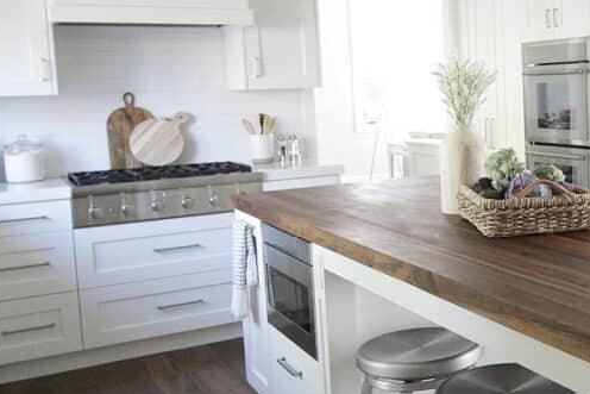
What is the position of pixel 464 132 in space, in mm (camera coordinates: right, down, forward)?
(491, -185, 2521)

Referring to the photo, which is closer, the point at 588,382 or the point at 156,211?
the point at 588,382

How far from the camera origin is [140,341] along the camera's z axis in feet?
15.9

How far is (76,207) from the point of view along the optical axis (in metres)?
4.62

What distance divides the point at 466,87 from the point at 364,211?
0.60 m

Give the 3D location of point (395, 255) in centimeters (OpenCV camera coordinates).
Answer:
(24, 14, 207)

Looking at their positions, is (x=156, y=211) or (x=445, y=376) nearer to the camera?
(x=445, y=376)

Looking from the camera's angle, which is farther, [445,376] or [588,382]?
[445,376]

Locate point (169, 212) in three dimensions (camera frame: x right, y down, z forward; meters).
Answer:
(-0.66, 0.09, 4.81)

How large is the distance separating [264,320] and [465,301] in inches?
77.2

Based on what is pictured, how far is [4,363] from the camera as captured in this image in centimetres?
451

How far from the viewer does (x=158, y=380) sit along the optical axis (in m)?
4.42

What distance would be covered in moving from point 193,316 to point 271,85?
5.08 ft

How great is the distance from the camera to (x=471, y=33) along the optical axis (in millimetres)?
6455

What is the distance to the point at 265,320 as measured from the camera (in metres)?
3.56

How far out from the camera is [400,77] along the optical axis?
10.3 metres

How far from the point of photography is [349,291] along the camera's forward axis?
2743mm

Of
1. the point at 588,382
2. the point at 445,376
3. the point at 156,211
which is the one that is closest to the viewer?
the point at 588,382

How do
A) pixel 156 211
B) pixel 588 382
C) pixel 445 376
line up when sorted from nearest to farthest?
pixel 588 382 → pixel 445 376 → pixel 156 211

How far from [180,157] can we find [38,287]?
1283mm

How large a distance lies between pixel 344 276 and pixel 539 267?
2.51ft

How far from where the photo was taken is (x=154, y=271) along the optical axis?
188 inches

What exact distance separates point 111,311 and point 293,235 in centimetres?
205
